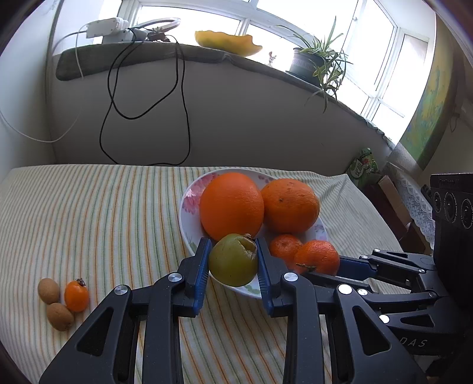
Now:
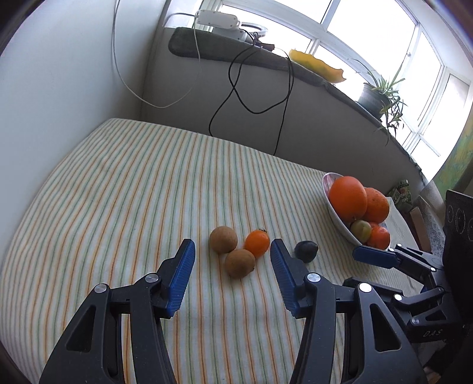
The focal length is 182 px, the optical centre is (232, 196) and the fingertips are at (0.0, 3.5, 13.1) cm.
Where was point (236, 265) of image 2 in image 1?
[54, 318]
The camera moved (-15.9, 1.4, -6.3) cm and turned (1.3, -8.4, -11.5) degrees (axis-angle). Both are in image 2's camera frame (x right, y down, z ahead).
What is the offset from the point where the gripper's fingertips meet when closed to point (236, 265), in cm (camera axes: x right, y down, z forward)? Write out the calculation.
Match in image 1: (54, 318)
Lens distortion: too large to triangulate
Estimated depth ≈ 14.5 cm
Right of the camera ≈ 0.3 cm
Down from the camera ≈ 5.8 cm
From the fingertips = (right, down, depth) − fingertips = (0.3, 5.8, 14.5) − (0.0, 3.5, 13.1) = (0.3, 2.3, 1.4) cm
Is that point where the fingertips would close? no
